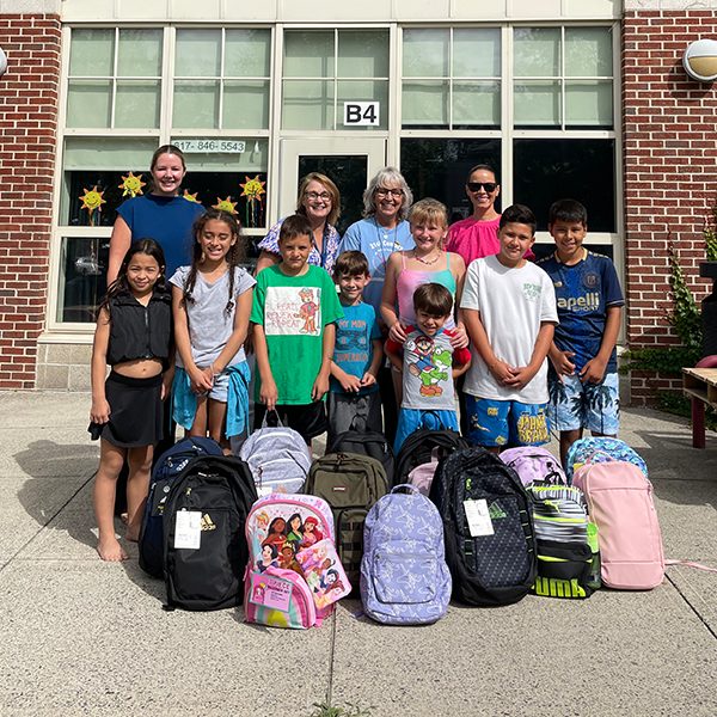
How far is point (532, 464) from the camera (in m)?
3.365
